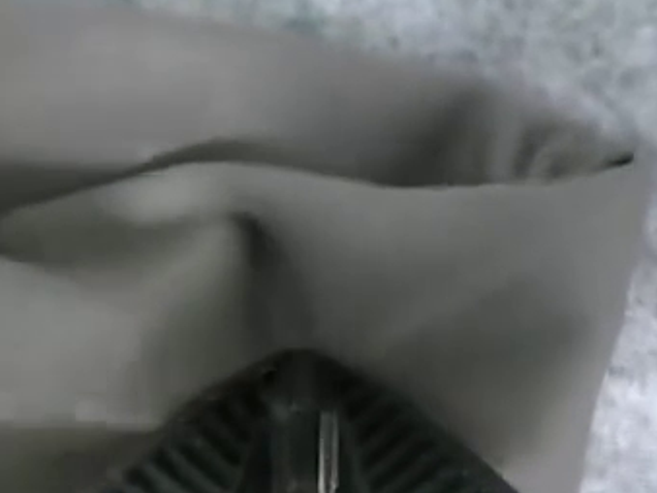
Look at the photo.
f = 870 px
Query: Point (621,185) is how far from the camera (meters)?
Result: 0.110 meters from the camera.
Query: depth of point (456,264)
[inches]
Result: 4.4 inches, roughly.
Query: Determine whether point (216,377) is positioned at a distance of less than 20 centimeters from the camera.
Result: yep
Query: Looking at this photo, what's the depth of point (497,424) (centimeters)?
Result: Maybe 12.1 centimeters.
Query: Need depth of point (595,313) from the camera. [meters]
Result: The camera is 0.112 meters from point (595,313).
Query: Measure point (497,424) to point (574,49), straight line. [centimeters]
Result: Looks like 5.2 centimeters.
